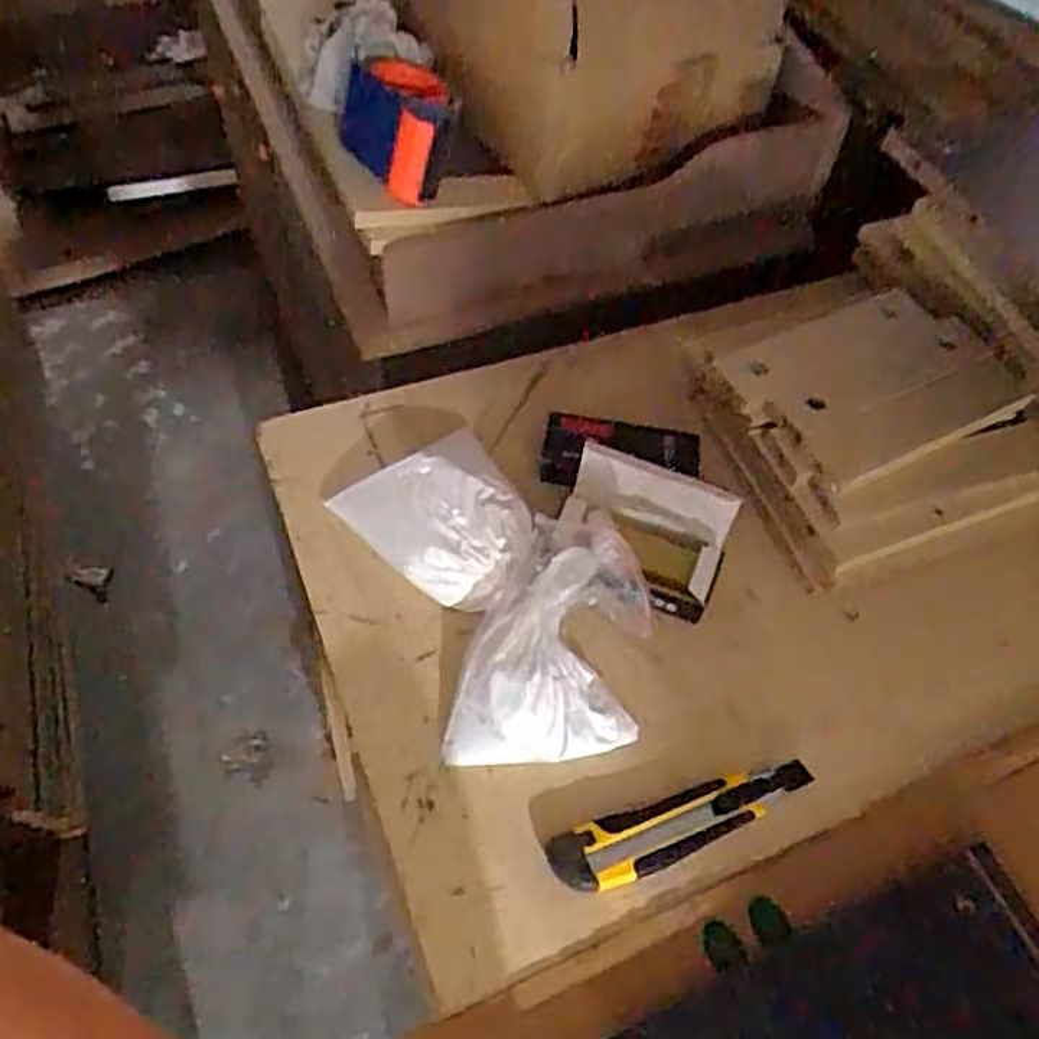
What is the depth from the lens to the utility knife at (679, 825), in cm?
55.5
